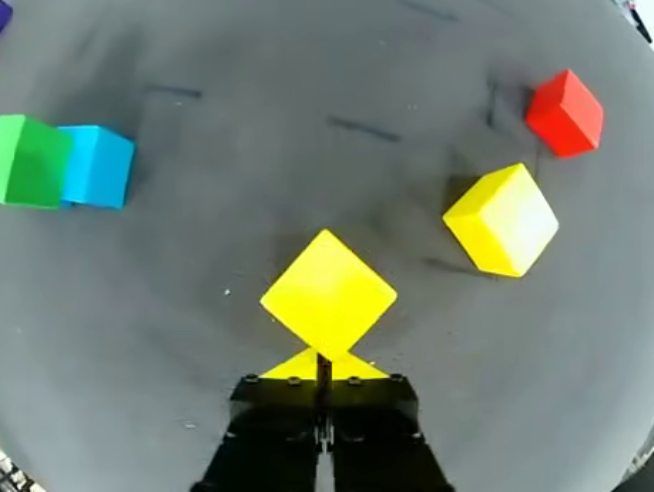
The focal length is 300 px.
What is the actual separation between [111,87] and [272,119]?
94mm

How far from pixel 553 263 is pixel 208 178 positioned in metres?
0.169

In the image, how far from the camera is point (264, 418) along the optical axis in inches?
2.67

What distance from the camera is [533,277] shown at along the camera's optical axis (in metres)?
0.123

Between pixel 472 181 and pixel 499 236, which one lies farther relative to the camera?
pixel 472 181

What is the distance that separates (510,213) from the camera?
0.291ft

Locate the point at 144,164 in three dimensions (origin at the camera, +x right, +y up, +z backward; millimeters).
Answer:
(-81, 35, -113)

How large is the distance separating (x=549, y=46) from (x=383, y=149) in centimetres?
14.7

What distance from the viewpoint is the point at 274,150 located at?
0.378 feet

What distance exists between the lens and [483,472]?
0.126 meters

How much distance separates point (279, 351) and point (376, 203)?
0.072 metres

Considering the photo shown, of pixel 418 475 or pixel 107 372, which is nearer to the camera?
pixel 418 475

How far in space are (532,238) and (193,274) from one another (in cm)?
13.1

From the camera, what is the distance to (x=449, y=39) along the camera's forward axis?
0.383 ft

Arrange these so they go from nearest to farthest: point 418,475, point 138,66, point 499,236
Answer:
1. point 418,475
2. point 499,236
3. point 138,66

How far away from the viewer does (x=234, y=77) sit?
0.113m

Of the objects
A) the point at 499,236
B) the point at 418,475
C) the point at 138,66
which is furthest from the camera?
the point at 138,66

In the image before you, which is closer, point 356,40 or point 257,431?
point 257,431

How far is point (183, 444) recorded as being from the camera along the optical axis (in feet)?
0.385

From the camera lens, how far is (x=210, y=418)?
0.118m

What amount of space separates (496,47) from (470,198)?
9.7 cm

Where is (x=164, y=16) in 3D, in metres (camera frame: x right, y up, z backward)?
(-0.089, 0.123, -0.109)

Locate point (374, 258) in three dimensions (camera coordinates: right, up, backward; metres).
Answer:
(0.019, -0.005, -0.118)
